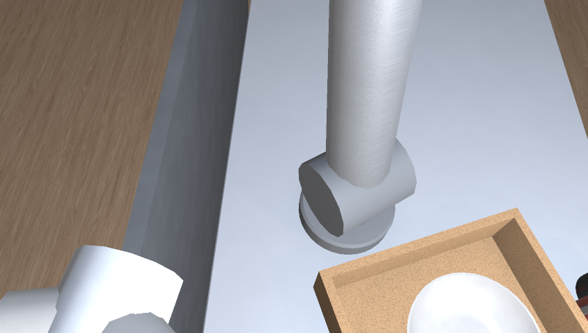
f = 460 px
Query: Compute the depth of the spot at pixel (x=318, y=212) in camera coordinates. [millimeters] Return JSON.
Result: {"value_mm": 641}
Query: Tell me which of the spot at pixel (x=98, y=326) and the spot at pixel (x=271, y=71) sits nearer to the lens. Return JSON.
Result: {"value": "spot at pixel (x=98, y=326)"}
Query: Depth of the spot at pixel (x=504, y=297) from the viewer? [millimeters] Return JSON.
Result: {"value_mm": 607}
